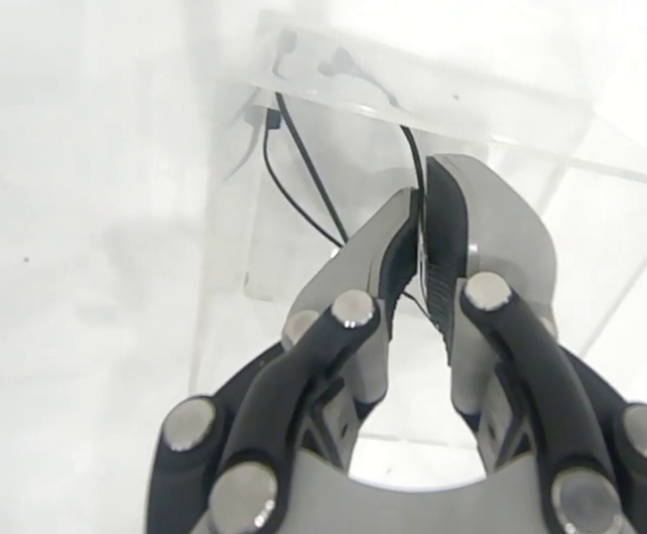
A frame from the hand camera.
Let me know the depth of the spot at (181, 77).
11.5 cm from the camera.

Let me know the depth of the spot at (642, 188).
12.1 cm from the camera.

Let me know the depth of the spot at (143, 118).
12.4 cm from the camera.

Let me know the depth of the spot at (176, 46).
11.0 cm from the camera.

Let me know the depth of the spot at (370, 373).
8.4 cm from the camera.

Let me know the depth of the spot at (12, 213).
14.6 cm from the camera.

